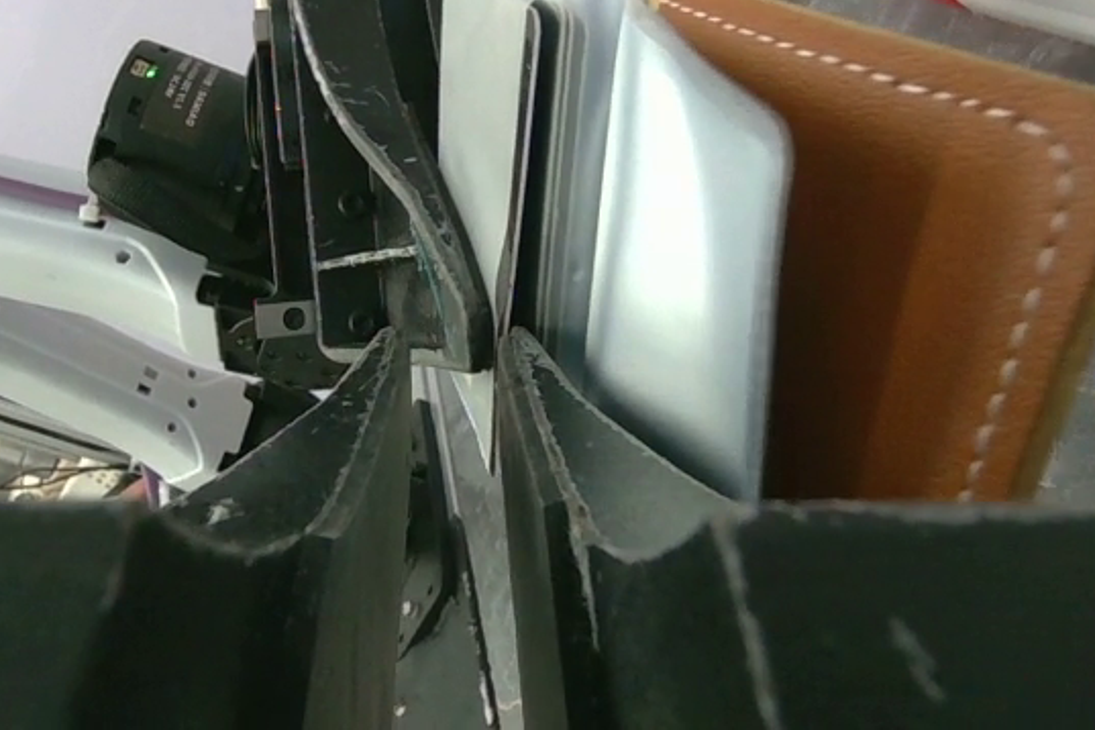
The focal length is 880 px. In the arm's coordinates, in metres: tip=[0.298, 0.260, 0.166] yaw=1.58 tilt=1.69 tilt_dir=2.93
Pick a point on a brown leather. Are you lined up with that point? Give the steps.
Brown leather: at (975, 168)
Going straight down, the gripper lands at: (1085, 598)
Gap right in the picture ≈ 0.075 m (measured in the arm's xy plane; from this camera angle, the point appears left of the landing spot)
Gap up in the picture ≈ -0.035 m (measured in the arm's xy plane; from this camera angle, the point appears above the landing spot)
Picture right, in the arm's axes = (cos(yaw), sin(yaw)) = (cos(1.58), sin(1.58)) = (-0.009, 1.000)
Picture up, in the arm's axes = (-sin(yaw), cos(yaw)) = (-1.000, -0.009)
Move = gap right · picture right + gap up · picture up = 0.075 · (-0.009, 1.000) + (-0.035) · (-1.000, -0.009) = (0.034, 0.075) m
New position = tip + move = (0.298, 0.260) + (0.034, 0.075) = (0.332, 0.335) m
Distance to move = √(0.034² + 0.075²) = 0.082 m
Lined up (within 0.02 m)? 0.082 ≥ 0.02, so no
